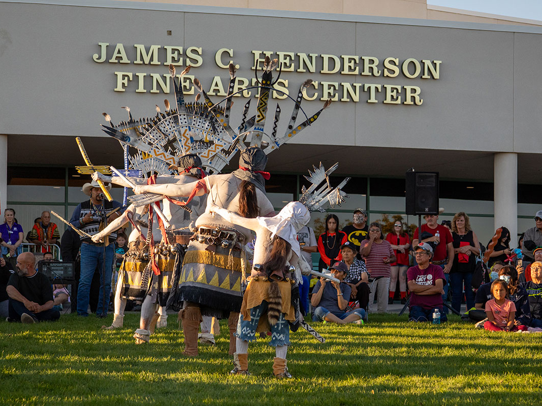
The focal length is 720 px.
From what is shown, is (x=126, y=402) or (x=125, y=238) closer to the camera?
(x=126, y=402)

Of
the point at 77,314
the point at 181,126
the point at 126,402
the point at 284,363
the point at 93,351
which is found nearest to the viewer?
the point at 126,402

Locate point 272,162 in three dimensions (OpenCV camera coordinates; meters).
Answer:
(0.04, -0.96, 16.91)

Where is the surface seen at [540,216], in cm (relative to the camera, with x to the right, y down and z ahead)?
(448, 23, 1205)

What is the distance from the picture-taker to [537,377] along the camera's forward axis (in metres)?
5.73

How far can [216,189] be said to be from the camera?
606 centimetres

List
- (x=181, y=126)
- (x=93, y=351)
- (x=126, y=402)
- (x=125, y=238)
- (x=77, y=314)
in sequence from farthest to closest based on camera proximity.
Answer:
1. (x=125, y=238)
2. (x=77, y=314)
3. (x=181, y=126)
4. (x=93, y=351)
5. (x=126, y=402)

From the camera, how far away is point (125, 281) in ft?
25.0

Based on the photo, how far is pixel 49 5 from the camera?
13.4 m

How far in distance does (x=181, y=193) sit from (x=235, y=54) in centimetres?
832

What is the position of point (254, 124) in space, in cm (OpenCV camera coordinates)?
(-17, -80, 732)

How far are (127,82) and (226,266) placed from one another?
863cm

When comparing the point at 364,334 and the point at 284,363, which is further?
the point at 364,334

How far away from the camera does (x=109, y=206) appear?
1070 centimetres

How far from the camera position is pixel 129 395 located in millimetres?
4792

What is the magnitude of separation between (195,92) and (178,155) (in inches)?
246

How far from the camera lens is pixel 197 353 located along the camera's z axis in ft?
20.7

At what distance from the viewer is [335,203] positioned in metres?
6.45

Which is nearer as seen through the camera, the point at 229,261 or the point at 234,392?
the point at 234,392

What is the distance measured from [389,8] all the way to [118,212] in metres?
13.5

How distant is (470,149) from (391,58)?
249 centimetres

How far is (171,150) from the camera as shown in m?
8.09

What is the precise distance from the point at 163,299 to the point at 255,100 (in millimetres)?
8250
